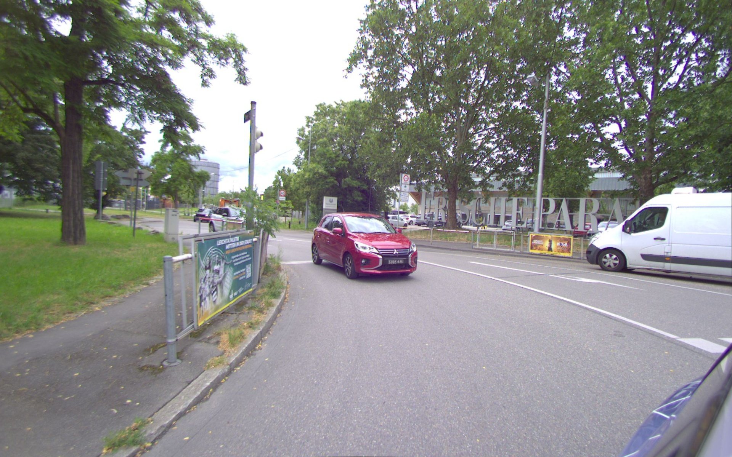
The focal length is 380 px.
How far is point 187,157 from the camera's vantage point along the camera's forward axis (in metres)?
58.5

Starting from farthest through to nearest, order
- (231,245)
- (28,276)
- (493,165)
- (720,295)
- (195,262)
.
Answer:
(493,165)
(720,295)
(28,276)
(231,245)
(195,262)

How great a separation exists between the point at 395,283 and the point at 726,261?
28.7 feet

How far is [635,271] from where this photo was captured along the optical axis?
11.4 metres

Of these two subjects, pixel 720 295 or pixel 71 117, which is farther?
pixel 71 117

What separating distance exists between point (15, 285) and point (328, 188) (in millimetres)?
34963

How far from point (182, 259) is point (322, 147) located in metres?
32.7

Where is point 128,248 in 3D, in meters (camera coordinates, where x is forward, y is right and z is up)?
(9.89, -6.08, -0.60)

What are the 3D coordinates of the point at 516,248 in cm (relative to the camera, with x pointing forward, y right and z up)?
(1951, 801, -120)

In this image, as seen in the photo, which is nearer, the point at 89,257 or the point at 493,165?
the point at 89,257

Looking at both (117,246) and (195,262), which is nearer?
(195,262)

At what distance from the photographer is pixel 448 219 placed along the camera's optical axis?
96.3 ft

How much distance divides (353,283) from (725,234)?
972 cm

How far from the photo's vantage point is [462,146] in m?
25.6

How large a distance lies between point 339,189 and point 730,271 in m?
30.8

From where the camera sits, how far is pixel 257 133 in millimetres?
8090

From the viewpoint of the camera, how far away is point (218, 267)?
450cm

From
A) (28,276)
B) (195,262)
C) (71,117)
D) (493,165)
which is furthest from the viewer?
(493,165)

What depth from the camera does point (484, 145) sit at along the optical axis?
25183 mm

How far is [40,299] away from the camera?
4720 mm

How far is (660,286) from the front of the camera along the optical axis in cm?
858

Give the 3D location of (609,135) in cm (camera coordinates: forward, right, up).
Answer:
(1975, 1295, 445)

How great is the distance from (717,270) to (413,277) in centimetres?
809
